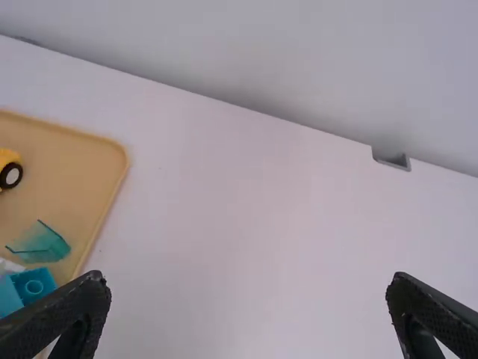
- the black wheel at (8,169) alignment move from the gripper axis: 23.6 centimetres to the left, 4.2 centimetres down
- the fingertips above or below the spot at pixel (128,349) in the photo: above
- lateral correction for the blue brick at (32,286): left
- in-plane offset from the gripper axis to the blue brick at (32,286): 18.1 centimetres to the left, 11.3 centimetres down
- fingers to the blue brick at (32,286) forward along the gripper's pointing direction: 11.1 centimetres
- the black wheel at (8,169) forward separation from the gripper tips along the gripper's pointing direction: 19.3 centimetres
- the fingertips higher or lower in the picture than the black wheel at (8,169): lower
